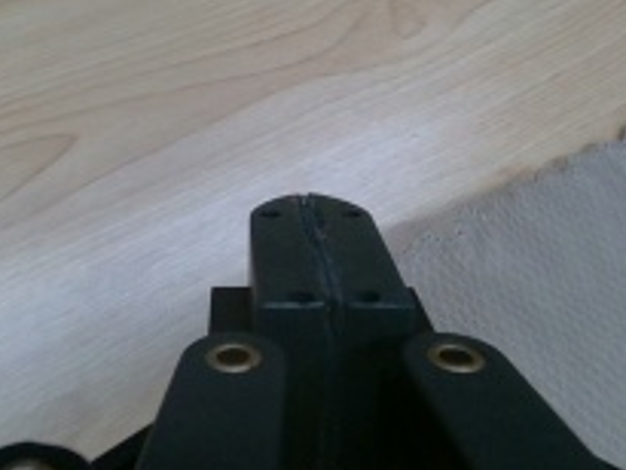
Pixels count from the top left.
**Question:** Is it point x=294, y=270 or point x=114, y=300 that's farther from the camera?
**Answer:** point x=114, y=300

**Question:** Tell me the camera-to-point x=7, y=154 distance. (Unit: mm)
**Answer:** 157

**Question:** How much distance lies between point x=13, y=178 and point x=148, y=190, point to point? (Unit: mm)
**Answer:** 33

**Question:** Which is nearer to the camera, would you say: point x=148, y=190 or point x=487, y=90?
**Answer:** point x=148, y=190

